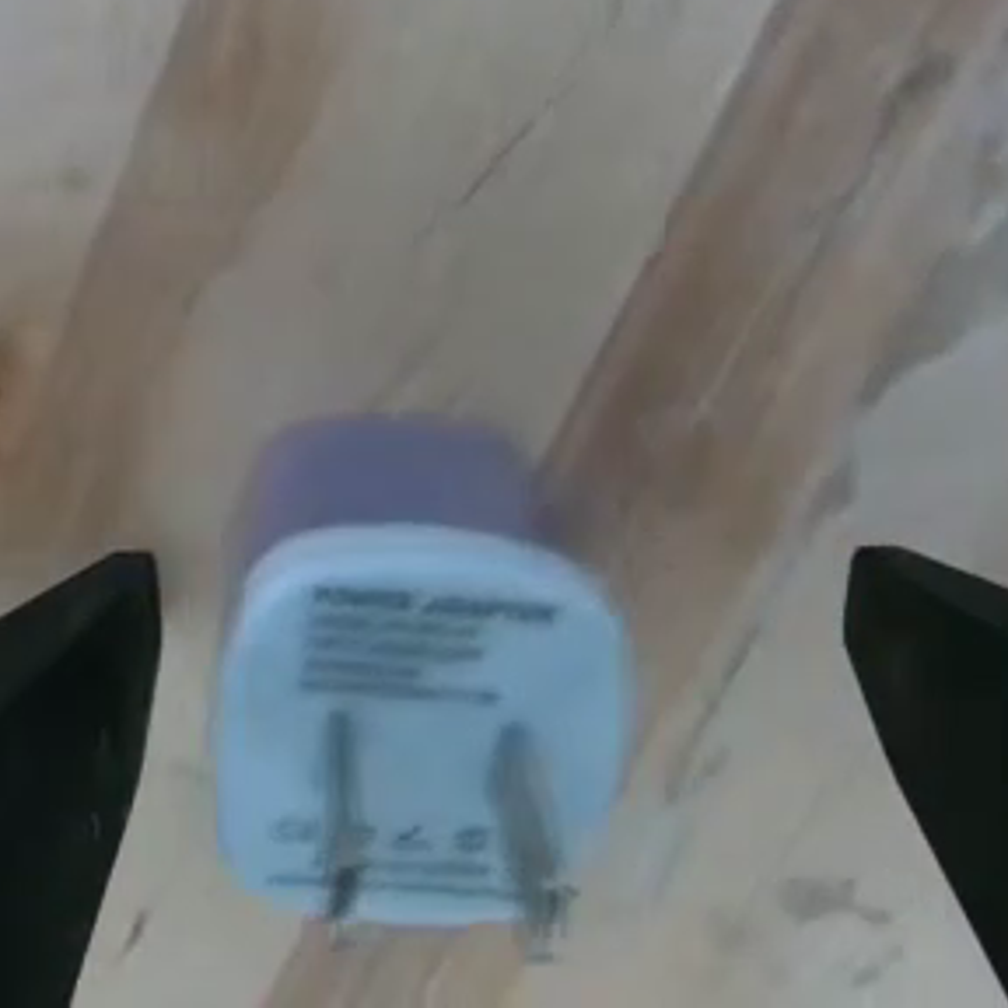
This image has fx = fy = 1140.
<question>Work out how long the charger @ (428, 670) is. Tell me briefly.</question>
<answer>Approximately 1.7 inches.</answer>
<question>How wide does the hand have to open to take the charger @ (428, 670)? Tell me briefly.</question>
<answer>Maybe 1.1 inches.</answer>
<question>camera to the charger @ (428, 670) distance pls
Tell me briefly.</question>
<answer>3.0 inches or so.</answer>
